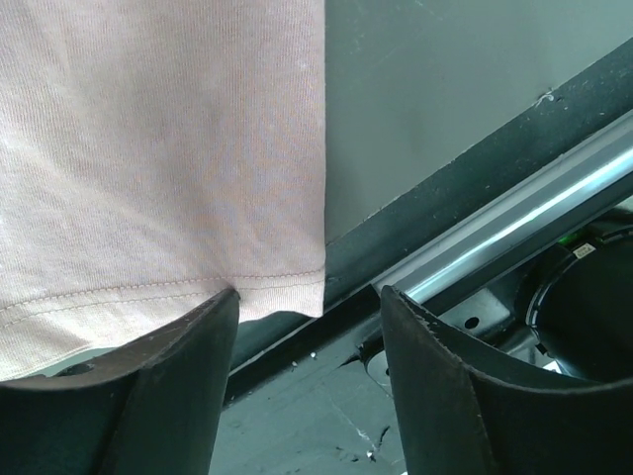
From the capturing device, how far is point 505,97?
129 mm

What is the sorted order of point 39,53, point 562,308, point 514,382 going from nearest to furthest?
point 514,382 → point 39,53 → point 562,308

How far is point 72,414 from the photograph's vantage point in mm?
49

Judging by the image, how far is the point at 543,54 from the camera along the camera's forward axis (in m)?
0.124

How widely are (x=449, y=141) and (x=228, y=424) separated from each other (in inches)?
6.33

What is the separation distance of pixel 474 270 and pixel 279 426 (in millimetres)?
119

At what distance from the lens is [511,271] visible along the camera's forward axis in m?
0.158

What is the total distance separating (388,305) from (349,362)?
53 mm

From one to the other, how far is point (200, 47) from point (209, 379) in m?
0.093

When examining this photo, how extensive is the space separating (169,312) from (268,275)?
4.1 centimetres

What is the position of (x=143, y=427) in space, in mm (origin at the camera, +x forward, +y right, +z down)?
(68, -31, 33)

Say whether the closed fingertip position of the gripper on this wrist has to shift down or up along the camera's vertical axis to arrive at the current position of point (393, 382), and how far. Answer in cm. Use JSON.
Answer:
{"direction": "down", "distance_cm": 2.6}

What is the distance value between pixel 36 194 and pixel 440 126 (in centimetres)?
13.2

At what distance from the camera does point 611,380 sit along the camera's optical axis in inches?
4.90

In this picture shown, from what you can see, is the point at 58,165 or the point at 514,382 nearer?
the point at 514,382

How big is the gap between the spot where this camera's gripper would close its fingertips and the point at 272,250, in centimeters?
2.2

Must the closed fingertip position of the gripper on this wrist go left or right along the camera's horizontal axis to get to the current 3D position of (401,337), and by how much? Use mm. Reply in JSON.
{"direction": "right", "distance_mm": 29}

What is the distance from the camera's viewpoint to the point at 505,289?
16.2cm

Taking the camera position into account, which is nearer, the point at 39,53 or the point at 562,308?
the point at 39,53

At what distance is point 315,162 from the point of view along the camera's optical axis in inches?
5.05

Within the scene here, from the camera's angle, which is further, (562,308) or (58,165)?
(562,308)

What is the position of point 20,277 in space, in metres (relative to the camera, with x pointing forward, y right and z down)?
(0.132, -0.102, 0.013)

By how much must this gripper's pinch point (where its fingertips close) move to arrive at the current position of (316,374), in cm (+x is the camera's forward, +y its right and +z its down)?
(2.9, 0.4, 4.1)

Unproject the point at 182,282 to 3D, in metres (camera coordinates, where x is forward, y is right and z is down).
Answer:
(0.144, -0.050, 0.016)

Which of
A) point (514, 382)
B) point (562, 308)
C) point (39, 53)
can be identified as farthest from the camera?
point (562, 308)

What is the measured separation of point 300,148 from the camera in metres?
0.125

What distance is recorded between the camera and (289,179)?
0.128m
